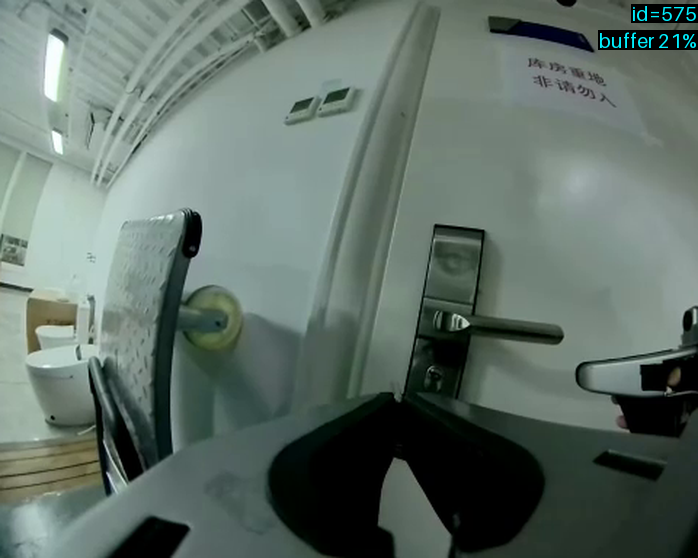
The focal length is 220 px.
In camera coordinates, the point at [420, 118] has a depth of 32 cm.
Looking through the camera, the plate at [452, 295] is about 24 cm away.
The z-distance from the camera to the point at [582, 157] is 20 cm.
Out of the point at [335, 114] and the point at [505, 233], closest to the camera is the point at [505, 233].
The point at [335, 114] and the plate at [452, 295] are 50 cm apart.
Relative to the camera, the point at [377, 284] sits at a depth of 31 cm.
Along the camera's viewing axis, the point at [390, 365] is 27 cm out.
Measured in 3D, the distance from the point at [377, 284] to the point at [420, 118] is 30 cm.
